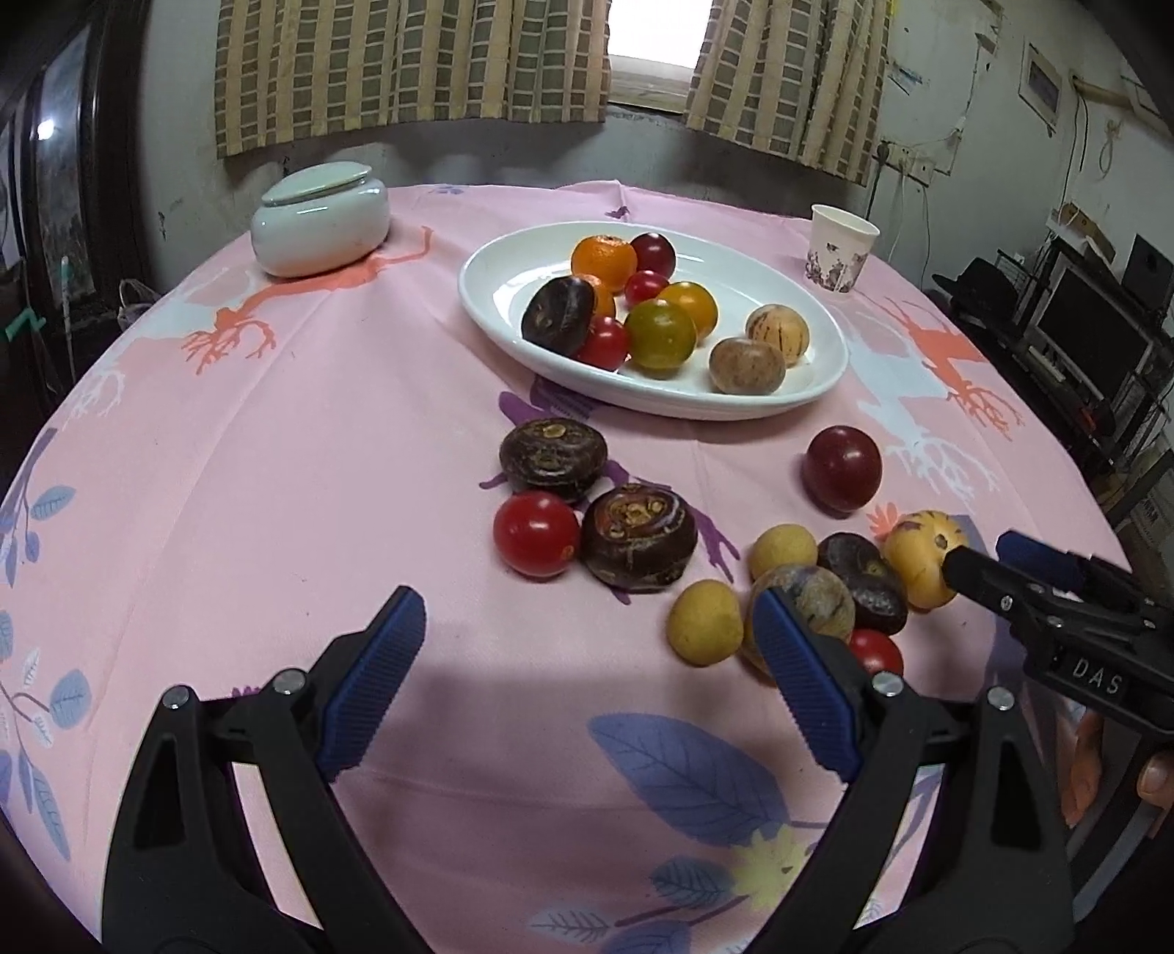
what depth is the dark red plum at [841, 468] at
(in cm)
17.9

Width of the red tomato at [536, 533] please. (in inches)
1.1

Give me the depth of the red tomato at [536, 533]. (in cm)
14.4

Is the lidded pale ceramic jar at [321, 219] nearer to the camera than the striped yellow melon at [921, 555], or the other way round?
striped yellow melon

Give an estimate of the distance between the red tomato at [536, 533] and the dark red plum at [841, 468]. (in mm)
136

